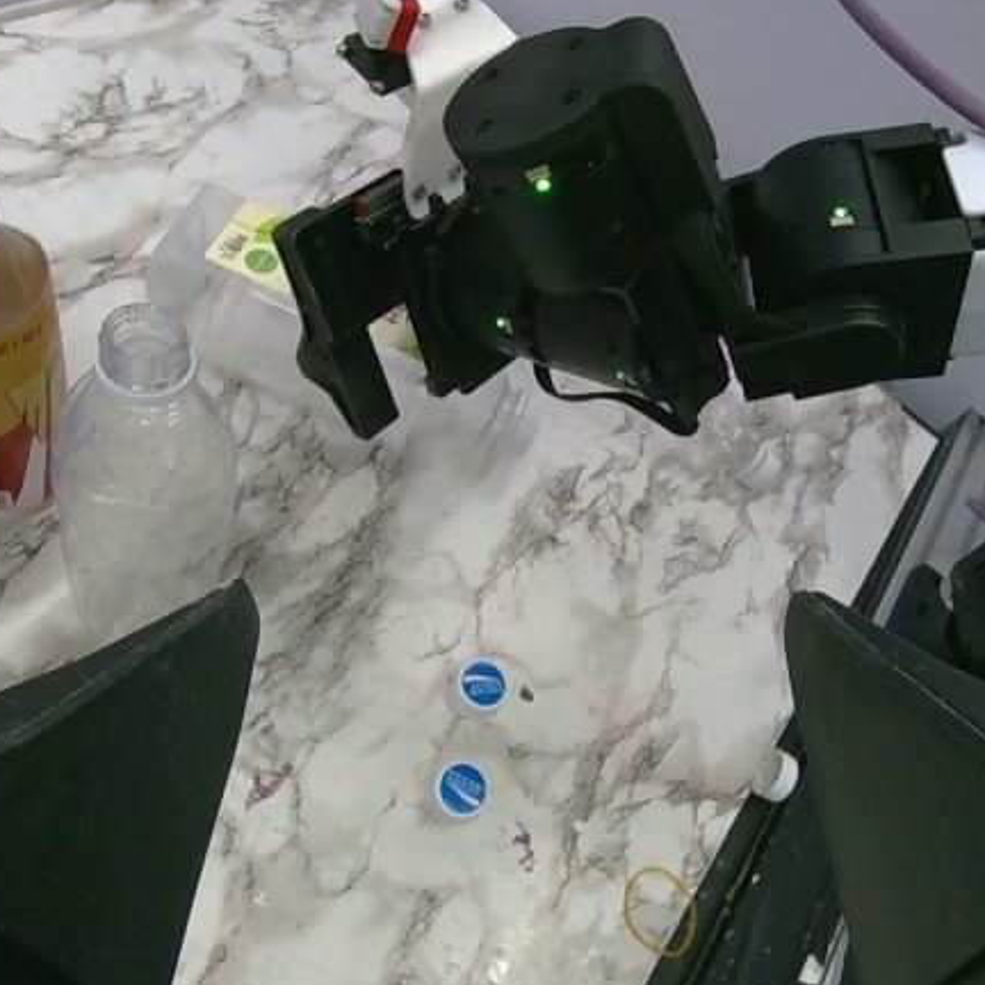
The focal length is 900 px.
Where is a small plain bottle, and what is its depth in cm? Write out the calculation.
Pixel: (144, 466)
Opposite edges: (56, 483), (236, 455)
Size in pixels = √((236 − 56)² + (483 − 455)²) = 182 px
Physical size ≈ 6.4 cm
Distance = focal length × physical size / size in pixels = 900 × 6.4 / 182 = 31.6 cm
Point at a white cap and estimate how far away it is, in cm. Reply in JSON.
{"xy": [776, 774], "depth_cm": 53.7}
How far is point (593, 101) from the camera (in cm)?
24.6
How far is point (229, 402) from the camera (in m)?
0.526
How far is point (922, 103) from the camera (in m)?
0.680
